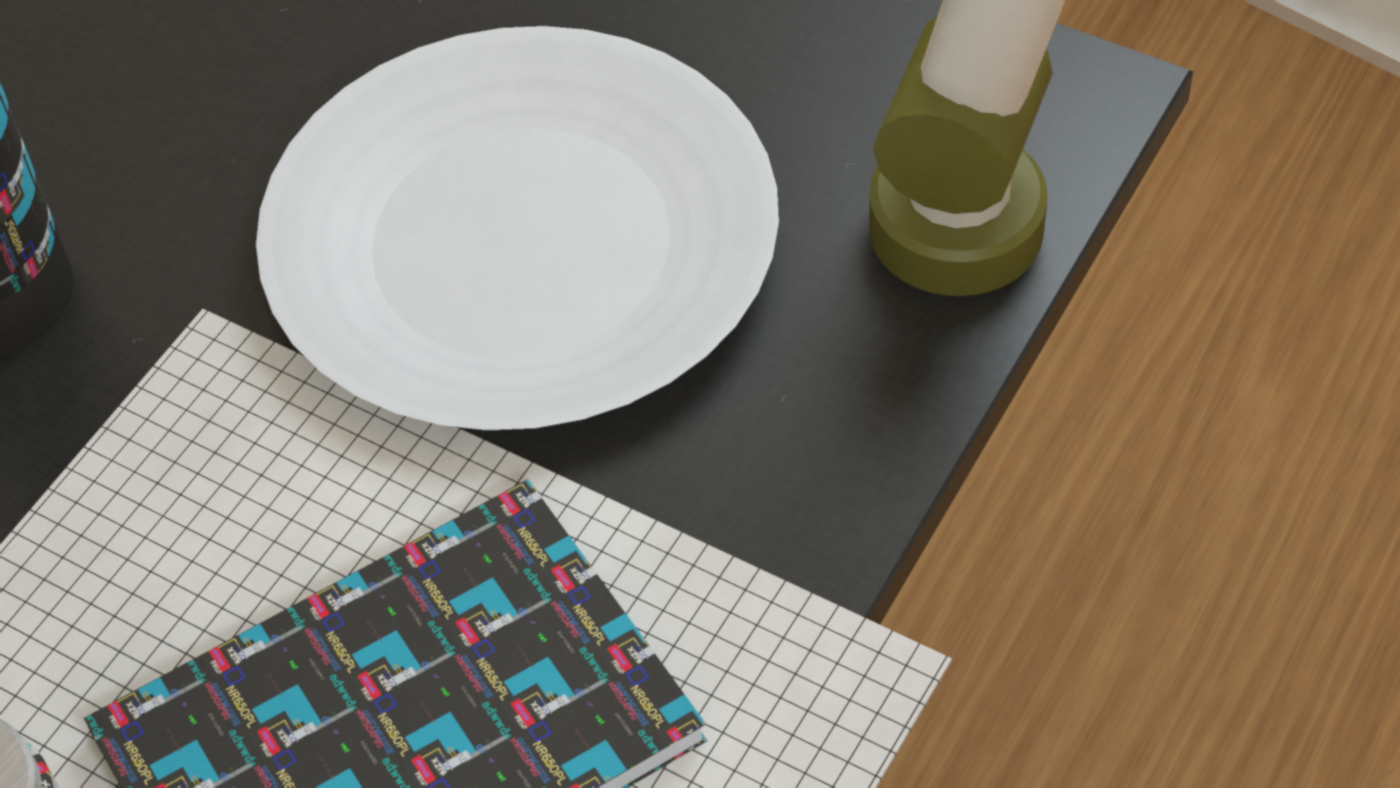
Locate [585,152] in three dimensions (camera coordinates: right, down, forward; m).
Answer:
(-0.061, -0.128, 1.346)

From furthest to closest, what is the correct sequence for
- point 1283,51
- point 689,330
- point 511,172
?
point 1283,51 → point 511,172 → point 689,330

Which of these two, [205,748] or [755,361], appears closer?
[205,748]

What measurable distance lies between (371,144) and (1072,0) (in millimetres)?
1056

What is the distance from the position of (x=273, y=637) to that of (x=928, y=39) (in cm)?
42.2

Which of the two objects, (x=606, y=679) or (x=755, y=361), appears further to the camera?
(x=755, y=361)

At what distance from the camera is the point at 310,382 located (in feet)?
4.154

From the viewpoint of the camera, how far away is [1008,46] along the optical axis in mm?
1152

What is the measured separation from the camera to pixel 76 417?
4.142 feet

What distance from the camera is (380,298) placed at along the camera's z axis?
1293mm

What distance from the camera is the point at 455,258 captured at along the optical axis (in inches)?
51.45

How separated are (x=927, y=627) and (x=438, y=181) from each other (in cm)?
68.3

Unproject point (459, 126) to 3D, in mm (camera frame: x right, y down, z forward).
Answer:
(-128, -143, 1357)

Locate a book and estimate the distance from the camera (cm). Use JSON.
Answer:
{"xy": [421, 678], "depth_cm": 114.5}

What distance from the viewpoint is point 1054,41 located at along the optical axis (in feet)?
4.540

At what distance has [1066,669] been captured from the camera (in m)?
1.853

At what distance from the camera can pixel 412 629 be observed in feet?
3.806

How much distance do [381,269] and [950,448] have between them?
30.8cm
